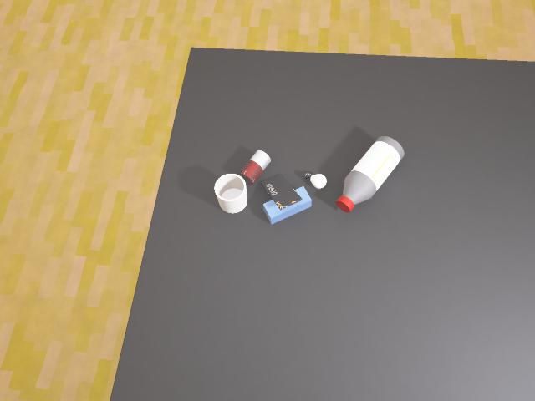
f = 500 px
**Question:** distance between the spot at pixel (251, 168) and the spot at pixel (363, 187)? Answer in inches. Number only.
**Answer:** 8.2

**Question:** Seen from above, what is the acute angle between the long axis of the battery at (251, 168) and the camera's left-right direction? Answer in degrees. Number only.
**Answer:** 56

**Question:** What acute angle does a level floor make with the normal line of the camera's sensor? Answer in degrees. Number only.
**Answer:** 62

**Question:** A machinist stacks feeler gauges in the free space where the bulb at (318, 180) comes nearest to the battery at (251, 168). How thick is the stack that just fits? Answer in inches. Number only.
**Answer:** 2.9

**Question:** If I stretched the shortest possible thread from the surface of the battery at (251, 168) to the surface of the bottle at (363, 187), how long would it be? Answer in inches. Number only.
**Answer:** 5.8

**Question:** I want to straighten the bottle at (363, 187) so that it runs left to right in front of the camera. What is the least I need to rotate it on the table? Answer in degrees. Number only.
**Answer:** 52

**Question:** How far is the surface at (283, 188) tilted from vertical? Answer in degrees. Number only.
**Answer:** 63

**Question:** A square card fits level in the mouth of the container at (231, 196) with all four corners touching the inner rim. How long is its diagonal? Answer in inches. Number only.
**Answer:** 2.0

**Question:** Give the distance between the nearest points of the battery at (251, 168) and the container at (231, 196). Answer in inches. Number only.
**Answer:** 0.6

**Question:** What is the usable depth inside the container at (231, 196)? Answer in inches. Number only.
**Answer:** 1.9

